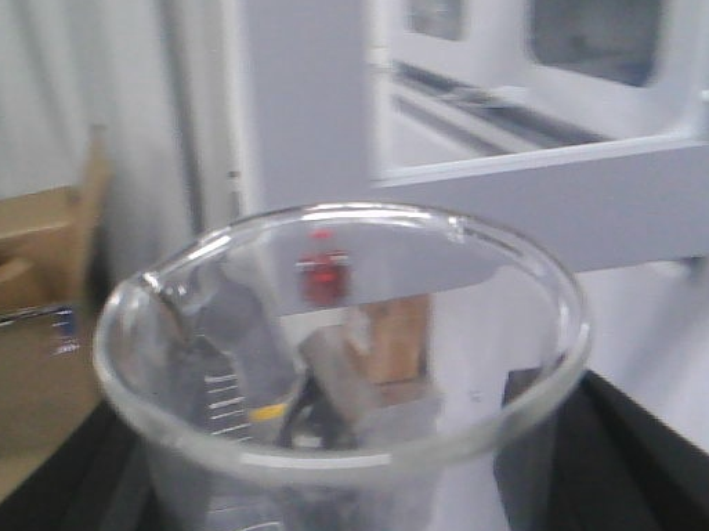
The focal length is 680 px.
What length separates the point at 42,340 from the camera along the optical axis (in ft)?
3.530

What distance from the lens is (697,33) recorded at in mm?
477

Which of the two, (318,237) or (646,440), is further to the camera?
(318,237)

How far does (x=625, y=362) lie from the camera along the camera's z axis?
727 mm

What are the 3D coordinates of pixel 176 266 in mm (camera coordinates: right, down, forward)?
(-29, 0, 110)

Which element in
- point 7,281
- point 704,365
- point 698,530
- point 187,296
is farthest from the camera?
point 7,281

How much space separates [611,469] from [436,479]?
2.3cm

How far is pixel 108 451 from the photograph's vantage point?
3.36 inches

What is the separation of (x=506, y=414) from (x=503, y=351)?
0.093ft

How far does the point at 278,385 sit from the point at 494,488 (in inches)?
3.46

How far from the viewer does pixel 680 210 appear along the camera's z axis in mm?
522

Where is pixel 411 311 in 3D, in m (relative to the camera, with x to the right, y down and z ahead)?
(0.010, 0.008, 0.122)

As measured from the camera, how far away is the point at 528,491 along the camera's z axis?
0.081 meters

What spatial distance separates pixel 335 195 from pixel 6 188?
135.1cm

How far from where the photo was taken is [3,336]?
105.3 centimetres

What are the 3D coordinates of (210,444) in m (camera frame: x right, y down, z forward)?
(-0.015, 0.019, 0.074)

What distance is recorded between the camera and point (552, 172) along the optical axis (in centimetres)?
49.4

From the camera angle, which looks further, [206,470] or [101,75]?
[101,75]

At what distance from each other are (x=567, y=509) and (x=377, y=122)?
1.321 ft

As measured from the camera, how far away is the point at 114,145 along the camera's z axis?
4.972 ft

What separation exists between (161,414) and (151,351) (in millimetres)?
19

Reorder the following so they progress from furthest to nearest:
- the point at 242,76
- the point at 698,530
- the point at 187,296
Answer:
the point at 242,76 → the point at 187,296 → the point at 698,530

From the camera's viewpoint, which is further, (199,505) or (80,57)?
(80,57)
